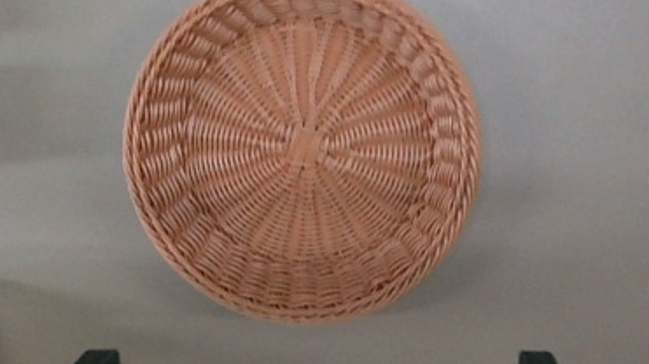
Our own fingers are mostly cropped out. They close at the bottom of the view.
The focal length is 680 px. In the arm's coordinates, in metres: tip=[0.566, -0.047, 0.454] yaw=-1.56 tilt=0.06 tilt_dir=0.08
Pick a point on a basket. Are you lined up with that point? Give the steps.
Basket: pixel (303, 142)
Going straight down, the gripper lands at: (361, 151)
Error right in the picture ≈ -0.051 m
Error up in the picture ≈ 0.009 m
Picture right, in the arm's axes = (cos(yaw), sin(yaw)) = (cos(-1.56), sin(-1.56)) = (0.011, -1.000)
Picture up, in the arm's axes = (-sin(yaw), cos(yaw)) = (1.000, 0.011)
Move = error right * picture right + error up * picture up = -0.051 * (0.011, -1.000) + 0.009 * (1.000, 0.011) = (0.008, 0.051) m
Goal = tip + move = (0.566, -0.047) + (0.008, 0.051) = (0.574, 0.004) m
Length of the move = sqrt(0.008^2 + 0.051^2) = 0.052 m
Lined up (within 0.02 m)? 0.052 >= 0.02, so no
